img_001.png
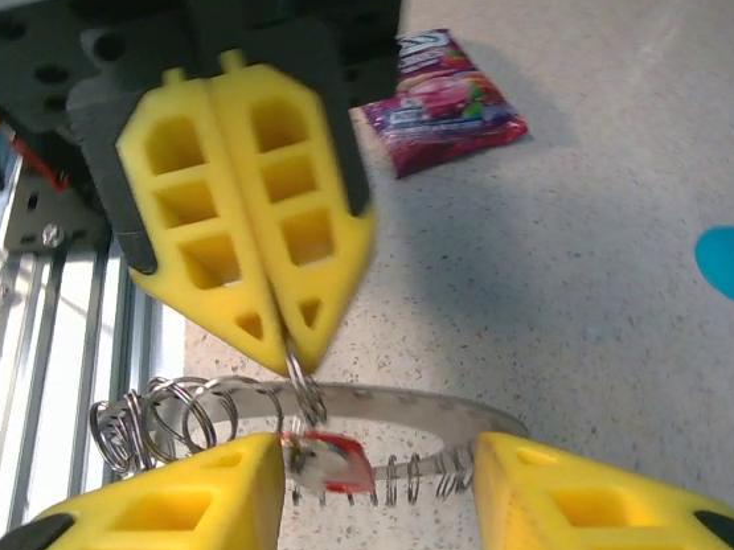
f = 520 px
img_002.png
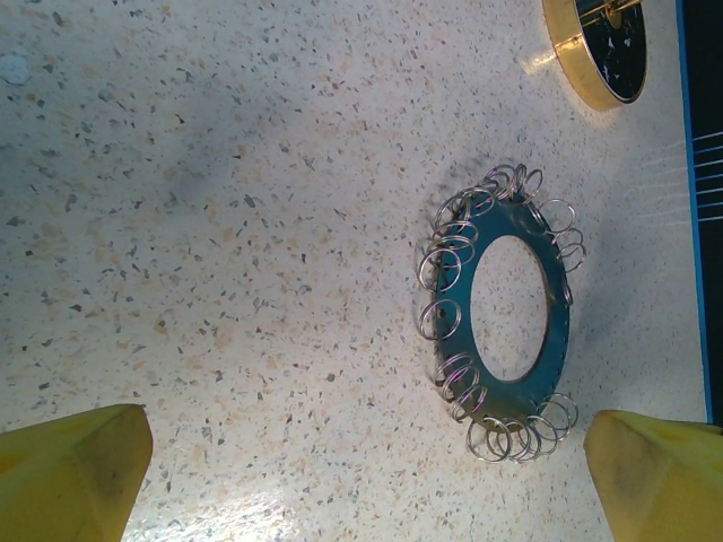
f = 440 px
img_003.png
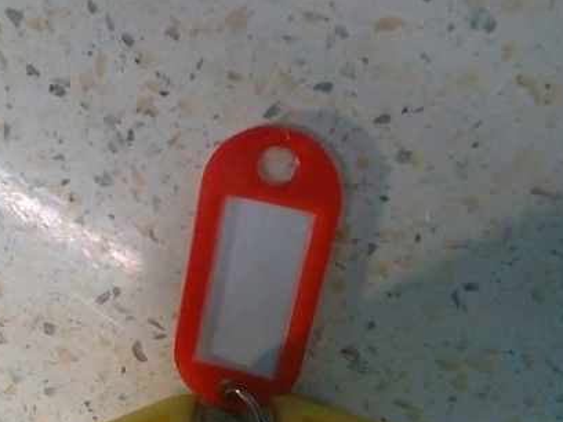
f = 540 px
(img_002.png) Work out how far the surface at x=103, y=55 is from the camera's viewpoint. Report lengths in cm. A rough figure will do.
13cm

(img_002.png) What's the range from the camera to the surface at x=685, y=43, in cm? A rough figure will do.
60cm

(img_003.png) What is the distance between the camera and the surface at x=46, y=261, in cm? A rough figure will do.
9cm

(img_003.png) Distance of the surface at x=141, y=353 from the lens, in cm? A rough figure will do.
9cm

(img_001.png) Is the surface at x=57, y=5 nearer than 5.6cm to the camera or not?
No

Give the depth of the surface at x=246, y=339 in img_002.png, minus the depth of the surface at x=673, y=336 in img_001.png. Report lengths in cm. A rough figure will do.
-22cm

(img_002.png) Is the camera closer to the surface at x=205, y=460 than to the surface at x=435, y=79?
Yes

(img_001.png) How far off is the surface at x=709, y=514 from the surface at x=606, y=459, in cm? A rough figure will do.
29cm

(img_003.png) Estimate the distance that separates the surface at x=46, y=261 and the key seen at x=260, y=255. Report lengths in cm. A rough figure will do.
4cm

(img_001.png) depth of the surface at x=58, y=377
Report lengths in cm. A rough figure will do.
33cm

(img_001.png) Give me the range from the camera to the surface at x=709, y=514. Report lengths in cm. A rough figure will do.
6cm

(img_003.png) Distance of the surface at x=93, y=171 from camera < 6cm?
No

